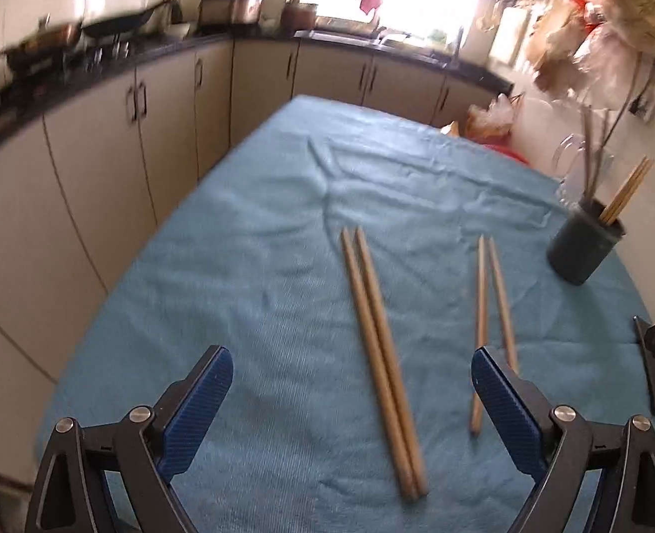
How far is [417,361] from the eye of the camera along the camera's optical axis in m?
0.21

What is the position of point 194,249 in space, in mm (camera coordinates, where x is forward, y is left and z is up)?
(252, 116, 14)

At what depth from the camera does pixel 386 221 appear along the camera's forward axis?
326mm

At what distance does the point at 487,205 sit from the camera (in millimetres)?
401

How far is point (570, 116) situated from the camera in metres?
0.70

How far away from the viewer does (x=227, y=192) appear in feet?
1.03

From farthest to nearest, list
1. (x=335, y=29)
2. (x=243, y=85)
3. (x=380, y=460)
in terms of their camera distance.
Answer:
(x=335, y=29) > (x=243, y=85) > (x=380, y=460)

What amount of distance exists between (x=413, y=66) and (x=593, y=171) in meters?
1.29

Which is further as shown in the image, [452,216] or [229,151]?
[229,151]

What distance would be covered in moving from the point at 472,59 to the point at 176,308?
2090 mm

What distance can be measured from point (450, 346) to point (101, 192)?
1038 millimetres

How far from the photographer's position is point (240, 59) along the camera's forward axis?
130.1 cm

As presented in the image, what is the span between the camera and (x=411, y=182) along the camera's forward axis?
1.304 ft

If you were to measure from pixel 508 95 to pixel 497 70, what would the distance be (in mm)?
319

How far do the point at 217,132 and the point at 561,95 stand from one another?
1631mm

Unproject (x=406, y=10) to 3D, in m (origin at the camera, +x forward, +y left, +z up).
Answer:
(1.392, -0.457, 1.616)

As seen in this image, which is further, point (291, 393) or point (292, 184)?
point (292, 184)

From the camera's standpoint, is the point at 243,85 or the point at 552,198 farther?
the point at 243,85

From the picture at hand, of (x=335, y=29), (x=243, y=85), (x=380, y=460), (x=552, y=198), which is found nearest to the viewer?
(x=380, y=460)

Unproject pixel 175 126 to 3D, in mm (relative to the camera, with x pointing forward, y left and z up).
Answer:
(1082, 649, 575)

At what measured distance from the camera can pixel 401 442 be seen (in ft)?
0.53

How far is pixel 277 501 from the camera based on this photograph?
0.13m

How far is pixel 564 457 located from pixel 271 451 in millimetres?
154
